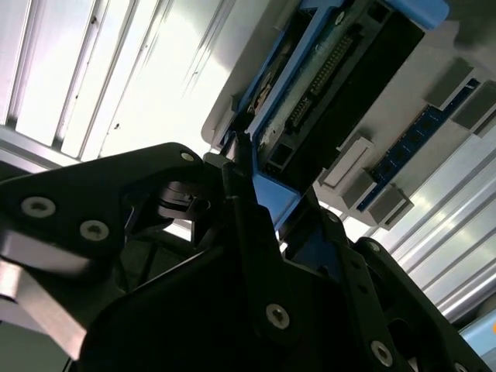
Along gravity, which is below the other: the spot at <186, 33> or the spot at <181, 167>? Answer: spot at <186, 33>
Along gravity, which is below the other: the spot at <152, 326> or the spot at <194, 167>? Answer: spot at <194, 167>
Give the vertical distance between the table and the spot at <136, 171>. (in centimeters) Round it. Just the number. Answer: 18
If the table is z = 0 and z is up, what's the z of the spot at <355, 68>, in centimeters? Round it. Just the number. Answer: 16
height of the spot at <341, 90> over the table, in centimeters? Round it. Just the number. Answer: 16
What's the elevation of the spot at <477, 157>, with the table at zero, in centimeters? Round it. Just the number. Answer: 0
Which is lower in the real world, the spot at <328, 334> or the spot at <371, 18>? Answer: spot at <371, 18>
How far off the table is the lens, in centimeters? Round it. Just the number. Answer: 26
